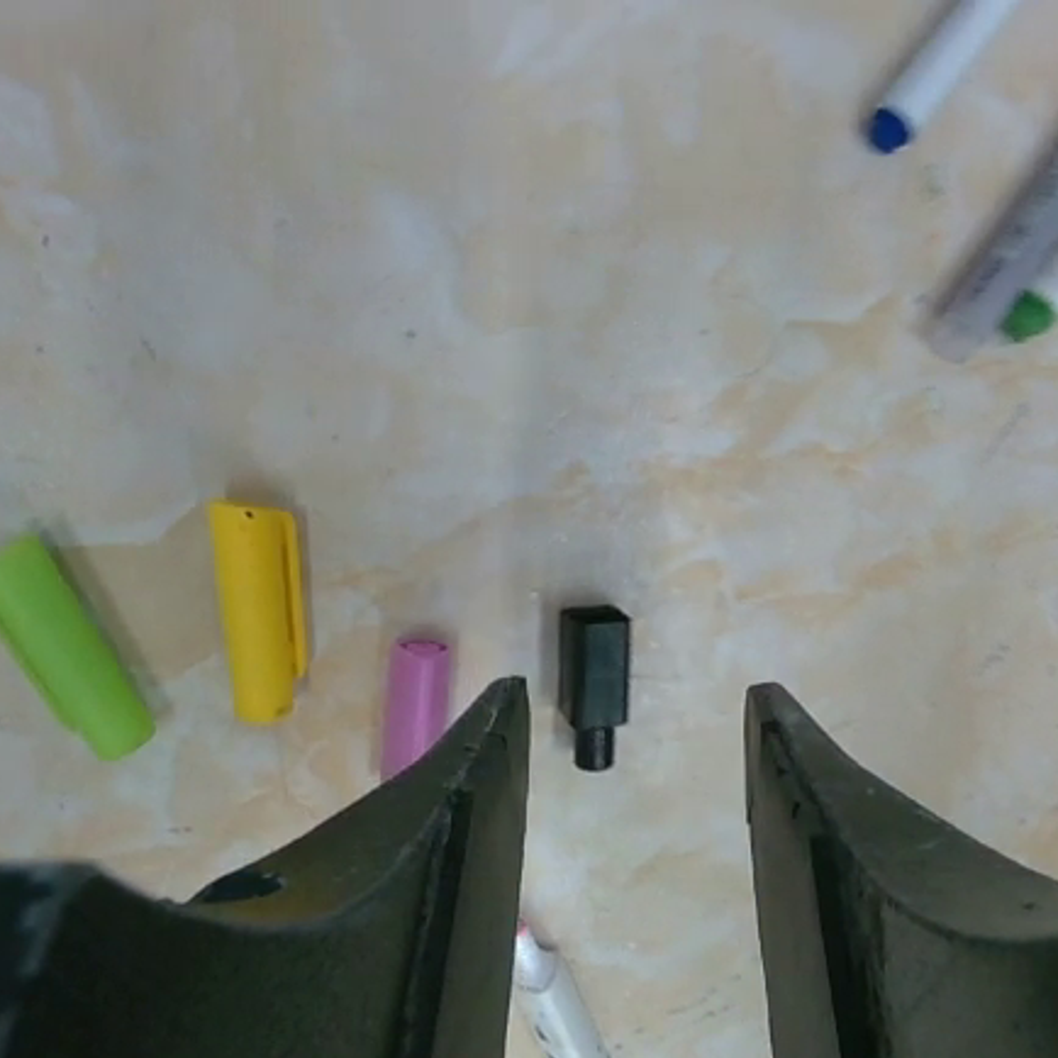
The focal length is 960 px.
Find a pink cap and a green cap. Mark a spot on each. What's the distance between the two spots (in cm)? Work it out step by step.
Pink cap: pixel (420, 664), depth ~ 18.6 cm
Green cap: pixel (30, 603), depth ~ 16.0 cm
Offset in the image plane ~ 6.2 cm
Depth offset = 18.6 - 16.0 = 2.6 cm
Total distance = sqrt(offset in the image plane**2 + depth offset**2) = sqrt(6.2**2 + 2.6**2) = 6.7 cm
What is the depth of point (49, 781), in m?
0.18
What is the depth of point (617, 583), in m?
0.20
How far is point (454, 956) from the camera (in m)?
0.09
